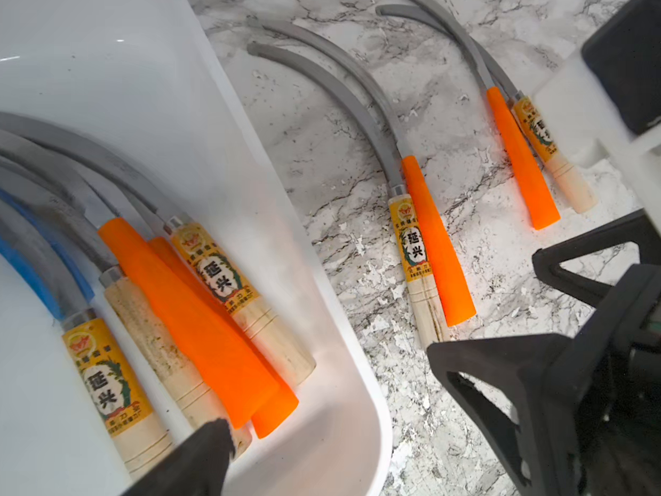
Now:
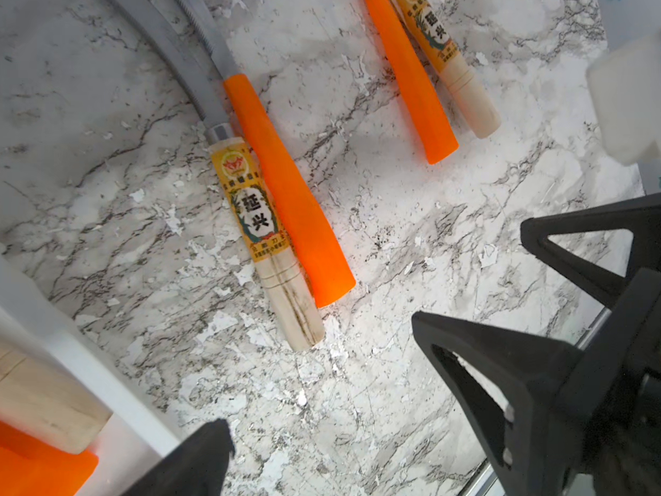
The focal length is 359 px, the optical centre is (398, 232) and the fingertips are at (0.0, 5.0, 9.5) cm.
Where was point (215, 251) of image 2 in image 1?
[381, 271]
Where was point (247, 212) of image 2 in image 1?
[409, 244]
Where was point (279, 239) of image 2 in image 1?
[428, 266]
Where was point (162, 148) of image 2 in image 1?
[360, 198]
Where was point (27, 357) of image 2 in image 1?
[278, 314]
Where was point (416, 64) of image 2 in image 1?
[528, 155]
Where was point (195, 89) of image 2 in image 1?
[386, 163]
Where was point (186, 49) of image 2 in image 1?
[383, 139]
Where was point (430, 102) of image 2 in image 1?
[537, 183]
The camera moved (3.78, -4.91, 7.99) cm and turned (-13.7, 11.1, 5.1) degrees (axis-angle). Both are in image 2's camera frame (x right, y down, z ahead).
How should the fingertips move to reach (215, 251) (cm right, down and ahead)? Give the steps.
Same point in image 1: (381, 271)
Lens distortion: small
With the camera's turn undone = (381, 271) rotated by (13.7, -11.1, -5.1) degrees = (309, 189)
Parallax in x = 309 - 215 = 94 px
Pixels from centre = 309 - 398 = -89 px
Depth = (focal length * move right - pixels from centre * move ahead) / parallax = (359 * 3.78 - (-89) * 7.99) / 94 = (1357.02 - (-711.11)) / 94 = 2068.13 / 94 = 22.0 cm
Right of the camera = (x - centre x) * depth / focal length = (215 - 398) * 22.0 / 359 = -11.2 cm
Down from the camera = (y - centre y) * depth / focal length = (251 - 232) * 22.0 / 359 = 1.2 cm
From the fingertips = (right, down, depth) - fingertips = (-11.2, 1.2, 22.0) - (0.0, 5.0, 9.5) = (-11.2, -3.8, 12.5) cm
If I closed now, would that point be between the fingertips? no
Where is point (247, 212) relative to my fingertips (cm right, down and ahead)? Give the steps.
Same point in image 1: (409, 244)
Lens distortion: small
With the camera's turn undone = (409, 244) rotated by (13.7, -11.1, -5.1) degrees = (335, 159)
Parallax in x = 335 - 247 = 88 px
Pixels from centre = 335 - 398 = -63 px
Depth = (focal length * move right - pixels from centre * move ahead) / parallax = (359 * 3.78 - (-63) * 7.99) / 88 = (1357.02 - (-503.37)) / 88 = 1860.39 / 88 = 21.1 cm
Right of the camera = (x - centre x) * depth / focal length = (247 - 398) * 21.1 / 359 = -8.9 cm
Down from the camera = (y - centre y) * depth / focal length = (212 - 232) * 21.1 / 359 = -1.2 cm
From the fingertips = (right, down, depth) - fingertips = (-8.9, -1.2, 21.1) - (0.0, 5.0, 9.5) = (-8.9, -6.2, 11.6) cm
If I closed now, would that point be between the fingertips? no
